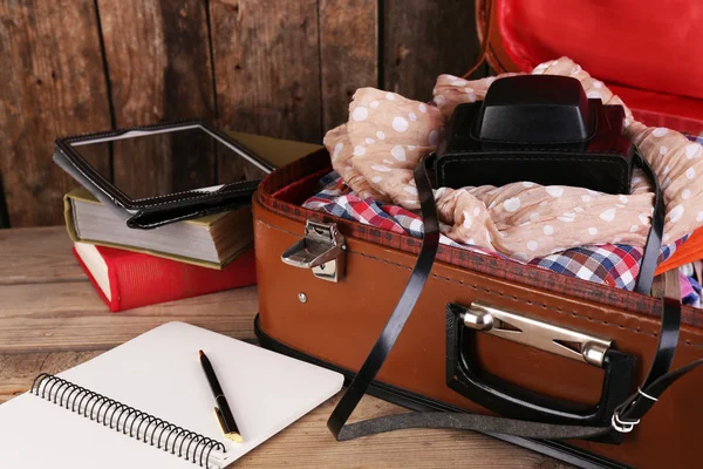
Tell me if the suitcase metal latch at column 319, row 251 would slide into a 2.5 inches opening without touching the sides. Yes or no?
yes
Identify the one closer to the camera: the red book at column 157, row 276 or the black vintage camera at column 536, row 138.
the black vintage camera
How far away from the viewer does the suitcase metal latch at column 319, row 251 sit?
34.4 inches
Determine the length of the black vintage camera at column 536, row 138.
5.5 inches
